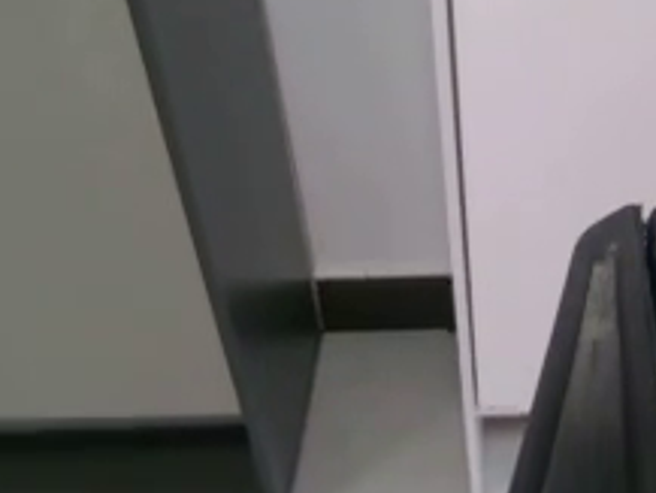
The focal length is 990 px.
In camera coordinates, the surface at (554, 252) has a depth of 0.690 metres.
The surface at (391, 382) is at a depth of 1.014 metres.
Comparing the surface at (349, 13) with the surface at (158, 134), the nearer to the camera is the surface at (158, 134).
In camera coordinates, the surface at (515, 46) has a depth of 0.601 metres.
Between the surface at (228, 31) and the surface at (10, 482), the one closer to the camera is the surface at (228, 31).
